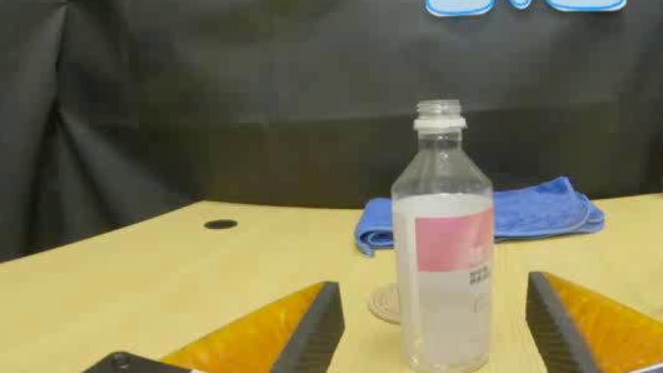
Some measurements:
What's the camera depth reading for the spot at (447,41)? Give it in centimetres. Roughly is fine. Number only.
61
Now determine: the spot at (420,336) or the spot at (308,78), which is farther from the camera?
spot at (308,78)
Is the spot at (185,317) in excess of 80 cm from the lens? Write 1 for yes and 0 for no.
0
Tell me how far into the scene the spot at (209,232) sits, measured from the camera. Give it in centimetres. Roughly is fine. Number only.
66
